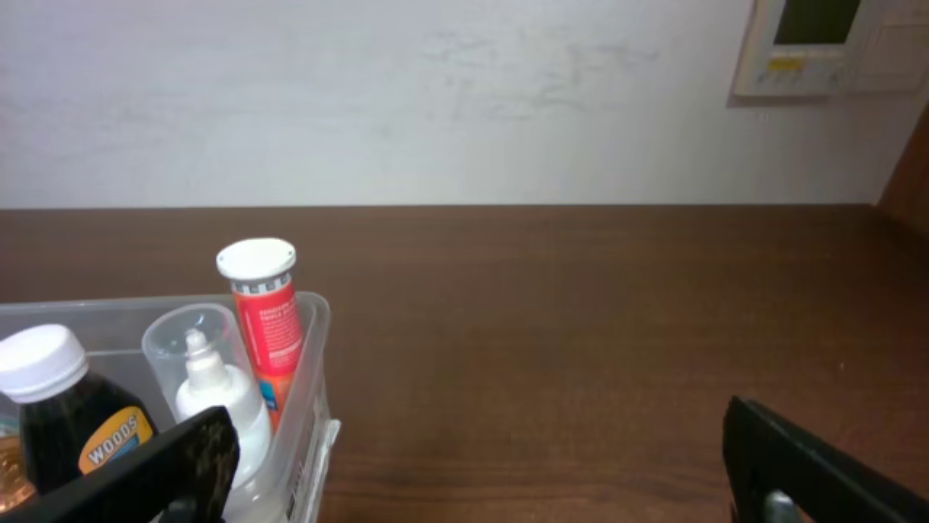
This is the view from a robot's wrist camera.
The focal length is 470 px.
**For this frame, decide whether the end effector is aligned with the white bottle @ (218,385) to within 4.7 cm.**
no

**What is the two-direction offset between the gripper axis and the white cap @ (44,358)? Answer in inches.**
The gripper should go 6.9 in left and 1.9 in down.

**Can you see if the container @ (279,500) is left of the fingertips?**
yes

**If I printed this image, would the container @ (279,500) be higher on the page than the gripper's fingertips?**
No.

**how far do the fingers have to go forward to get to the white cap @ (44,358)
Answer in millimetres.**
The white cap @ (44,358): 89 mm.

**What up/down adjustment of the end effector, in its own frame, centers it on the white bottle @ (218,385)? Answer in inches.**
It's 1.7 in down.

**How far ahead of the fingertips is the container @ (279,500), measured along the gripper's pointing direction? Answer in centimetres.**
That'd be 5.1 cm.

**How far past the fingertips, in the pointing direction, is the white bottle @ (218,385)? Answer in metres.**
Approximately 0.066 m.

